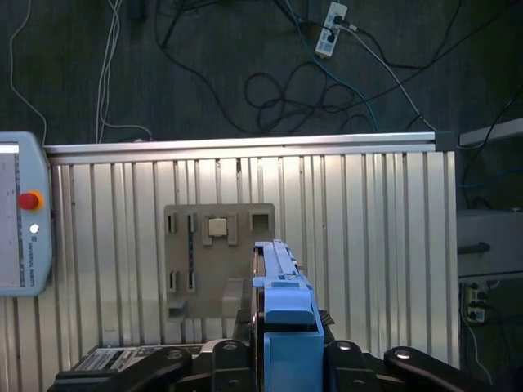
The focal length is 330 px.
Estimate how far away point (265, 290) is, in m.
0.122
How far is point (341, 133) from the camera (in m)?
1.457
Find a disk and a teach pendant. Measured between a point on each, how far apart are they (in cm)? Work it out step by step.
Disk: at (282, 281), depth ≈ 13.0 cm
Teach pendant: at (20, 213), depth ≈ 56.9 cm
Difference in the image plane ≈ 43.5 cm
Depth difference = 56.9 - 13.0 = 43.9 cm
Straight-line distance = √(difference in the image plane² + depth difference²) = √(43.5² + 43.9²) = 61.8 cm
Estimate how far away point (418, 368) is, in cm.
9.9
